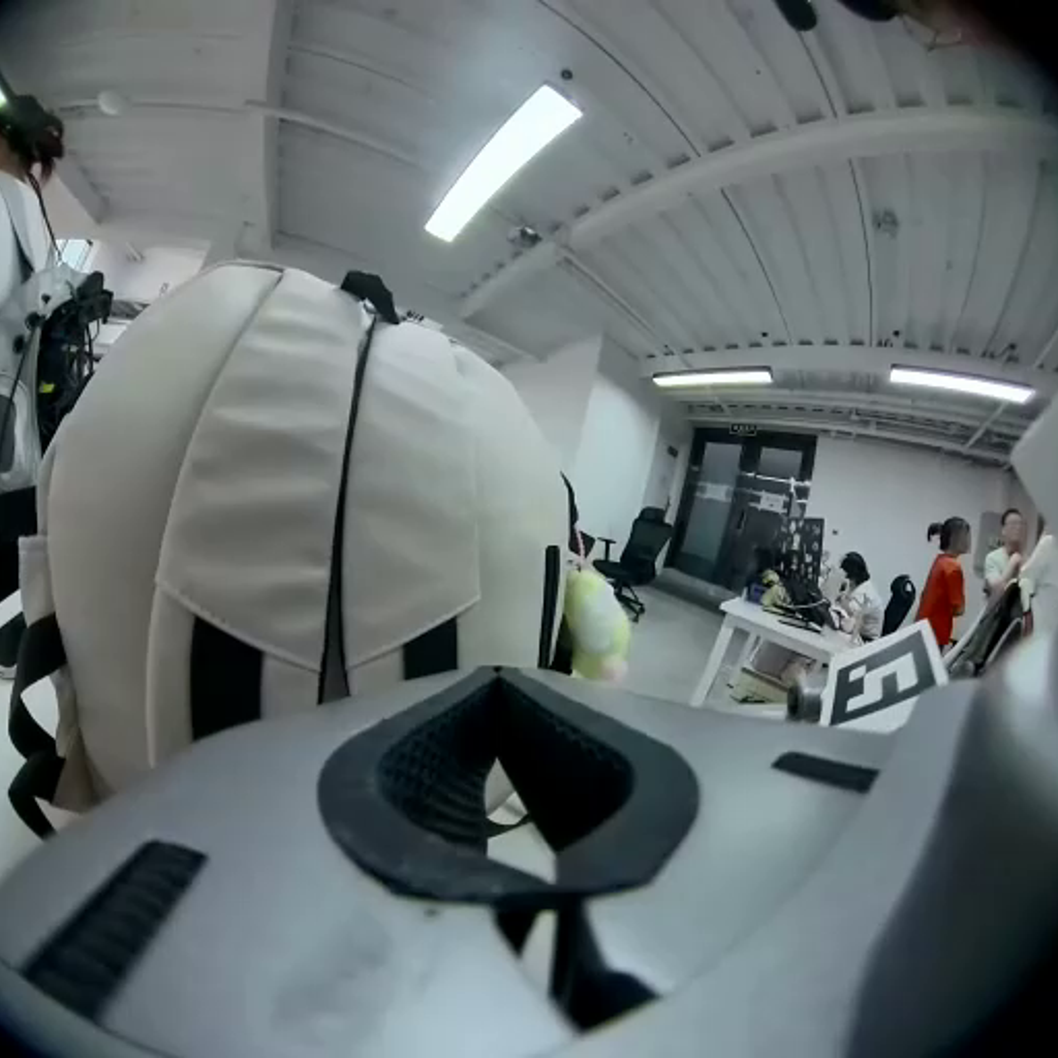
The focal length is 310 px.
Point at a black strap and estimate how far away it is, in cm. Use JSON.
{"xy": [432, 651], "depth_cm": 13.0}
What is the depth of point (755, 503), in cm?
347.2
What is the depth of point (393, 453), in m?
0.144
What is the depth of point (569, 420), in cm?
327.9
